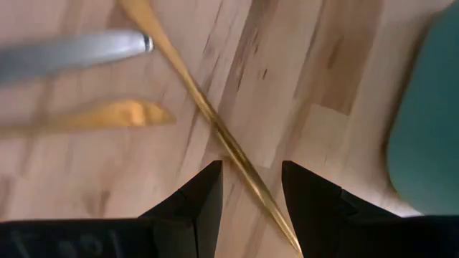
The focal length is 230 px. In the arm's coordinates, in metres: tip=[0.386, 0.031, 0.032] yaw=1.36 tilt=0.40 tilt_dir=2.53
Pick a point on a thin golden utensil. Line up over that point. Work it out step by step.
Thin golden utensil: at (237, 158)
Spot straight below the gripper: (240, 158)
Offset right in the picture ≈ -0.003 m
Offset up in the picture ≈ 0.000 m
Picture right, in the arm's axes = (cos(yaw), sin(yaw)) = (cos(1.36), sin(1.36)) = (0.209, 0.978)
Picture up, in the arm's axes = (-sin(yaw), cos(yaw)) = (-0.978, 0.209)
Move = offset right · picture right + offset up · picture up = -0.003 · (0.209, 0.978) + 0.000 · (-0.978, 0.209) = (-0.001, -0.003) m
Goal = tip + move = (0.386, 0.031) + (-0.001, -0.003) = (0.385, 0.028) m
Distance to move = √((-0.001)² + (-0.003)²) = 0.003 m
Lined up already (within 0.02 m)? 0.003 < 0.02, so yes
